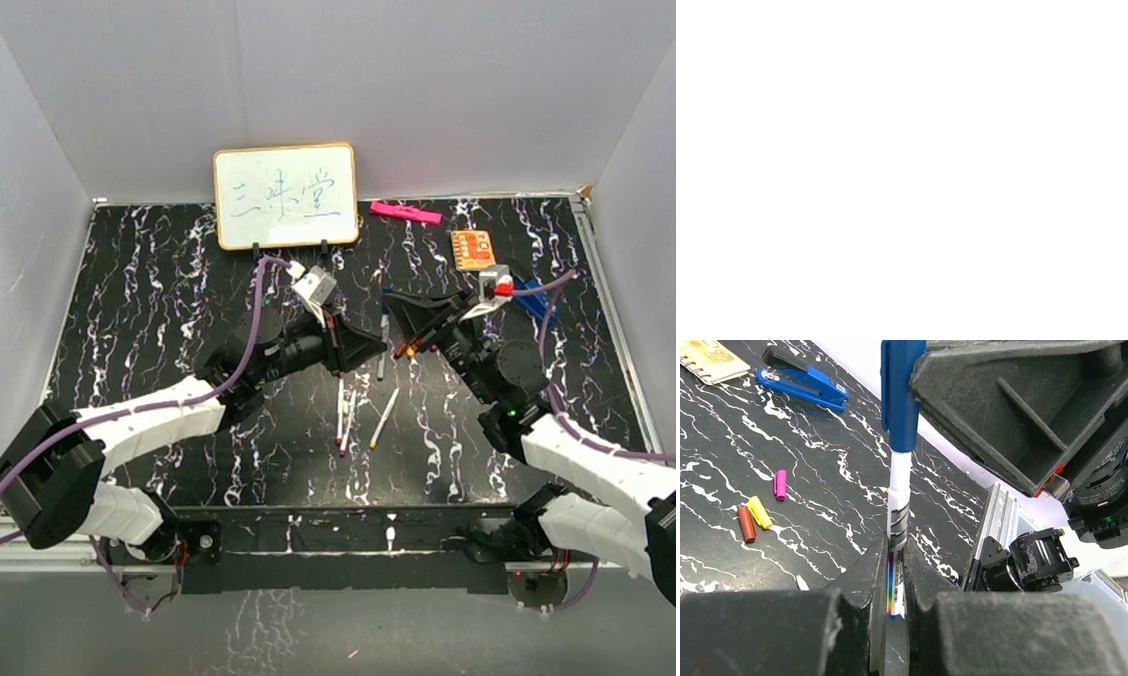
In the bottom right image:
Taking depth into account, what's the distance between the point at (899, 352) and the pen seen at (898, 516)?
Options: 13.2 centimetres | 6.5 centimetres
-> 6.5 centimetres
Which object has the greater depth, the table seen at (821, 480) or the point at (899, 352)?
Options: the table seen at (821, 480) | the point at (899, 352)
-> the table seen at (821, 480)
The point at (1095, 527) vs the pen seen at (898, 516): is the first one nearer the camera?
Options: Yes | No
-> No
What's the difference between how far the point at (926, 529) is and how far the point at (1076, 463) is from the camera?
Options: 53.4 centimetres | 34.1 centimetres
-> 34.1 centimetres
